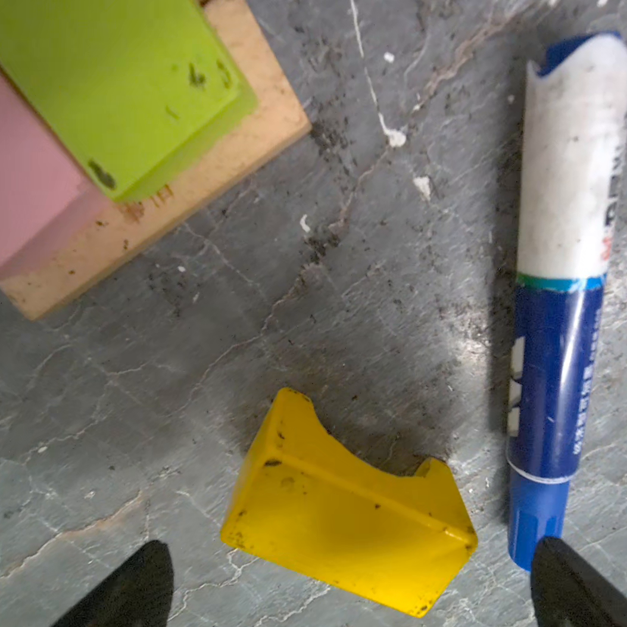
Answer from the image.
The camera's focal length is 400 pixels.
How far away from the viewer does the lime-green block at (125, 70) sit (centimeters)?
I'd say 6.2 centimeters.
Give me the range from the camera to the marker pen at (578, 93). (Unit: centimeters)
Approximately 7.6 centimeters.
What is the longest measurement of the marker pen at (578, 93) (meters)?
Maybe 0.126 meters.
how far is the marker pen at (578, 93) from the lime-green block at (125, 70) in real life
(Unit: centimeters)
About 8.0 centimeters apart.
